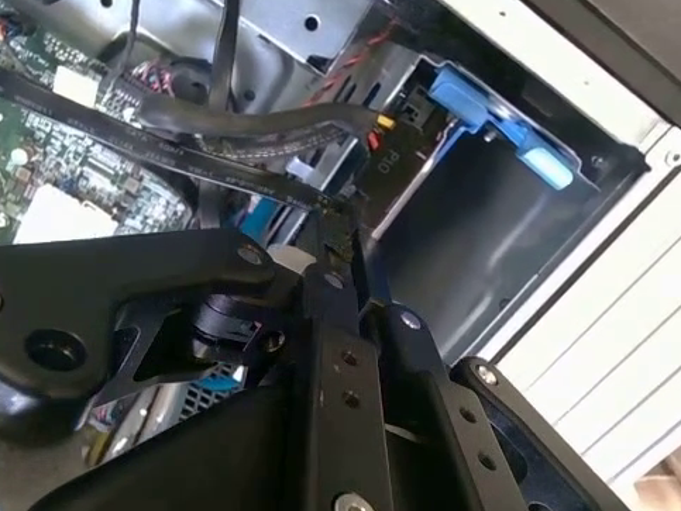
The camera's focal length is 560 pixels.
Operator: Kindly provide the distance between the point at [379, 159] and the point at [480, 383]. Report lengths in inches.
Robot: Around 2.8 inches.
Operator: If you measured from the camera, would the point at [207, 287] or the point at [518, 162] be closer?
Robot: The point at [207, 287] is the nearer one.
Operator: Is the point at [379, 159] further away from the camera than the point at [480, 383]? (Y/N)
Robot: Y
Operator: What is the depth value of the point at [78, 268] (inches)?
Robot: Its depth is about 3.2 inches.
